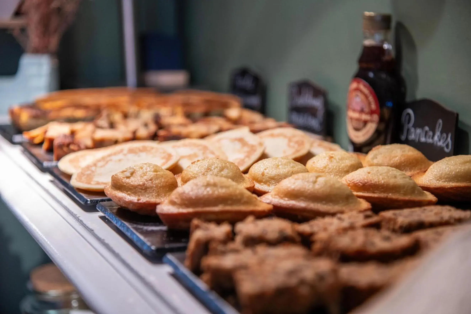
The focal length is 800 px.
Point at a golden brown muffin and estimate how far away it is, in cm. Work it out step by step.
Pixel: (210, 203)
Endpoints: (157, 206), (270, 205)
Size in pixels = √((270 - 157)² + (206 - 205)²) = 113 px
Physical size ≈ 10.5 cm
Distance = focal length × physical size / size in pixels = 800 × 10.5 / 113 = 74.3 cm
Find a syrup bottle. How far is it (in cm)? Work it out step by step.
Pixel: (375, 88)
Endpoints: (366, 152), (380, 13)
Size in pixels = √((380 - 366)² + (152 - 13)²) = 140 px
Physical size ≈ 17.4 cm
Distance = focal length × physical size / size in pixels = 800 × 17.4 / 140 = 99.4 cm
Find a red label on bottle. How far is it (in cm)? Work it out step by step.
Pixel: (361, 111)
Endpoints: (361, 78), (361, 142)
Size in pixels = 142 - 78 = 64 px
Physical size ≈ 8.1 cm
Distance = focal length × physical size / size in pixels = 800 × 8.1 / 64 = 101.2 cm
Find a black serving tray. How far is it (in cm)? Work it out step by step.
Pixel: (145, 230)
Endpoints: (96, 206), (184, 249)
Size in pixels = √((184 - 96)² + (249 - 206)²) = 98 px
Physical size ≈ 9.4 cm
Distance = focal length × physical size / size in pixels = 800 × 9.4 / 98 = 76.7 cm
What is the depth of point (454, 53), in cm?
95.0
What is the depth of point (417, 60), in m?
1.003
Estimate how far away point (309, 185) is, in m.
0.755
